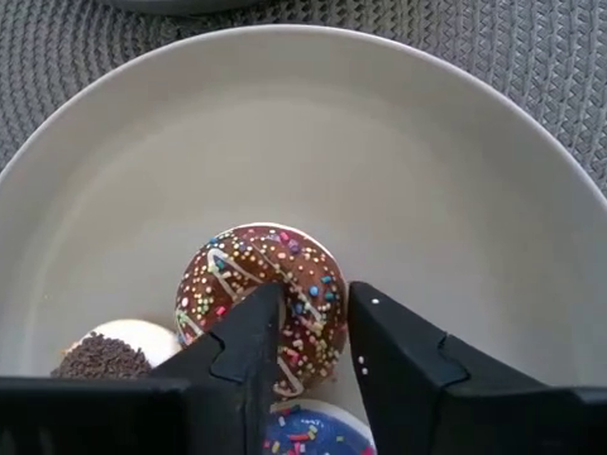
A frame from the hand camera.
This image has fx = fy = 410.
Measure the sideways offset of the tiny brown sprinkled donut from the jaws. Give it in mm. Roughly is fine. Spell it out.
Answer: fourteen millimetres to the left
which direction should the robot hand go, and how much, to face the plate @ [304, 127] straight on
Give it in mm. Roughly is fine. Spell it out.
Answer: zero millimetres to the left; forty-two millimetres up
Would the gripper still be short of the plate @ [304, 127] after advancing 20 millimetres in the direction it points?
Answer: yes
